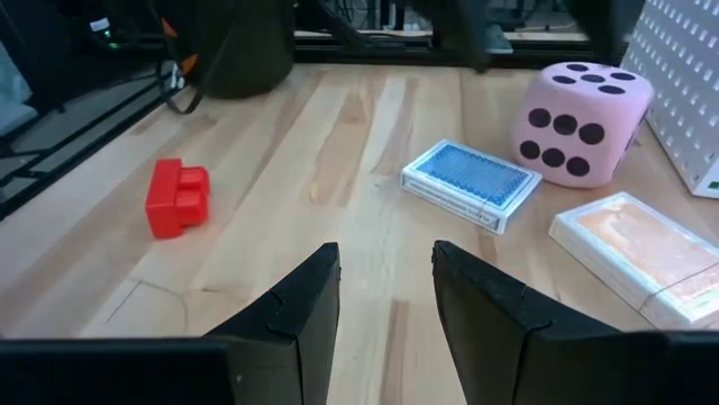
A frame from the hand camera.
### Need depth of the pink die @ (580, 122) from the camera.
Close to 26 cm.

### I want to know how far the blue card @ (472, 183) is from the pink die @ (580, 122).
They're about 9 cm apart.

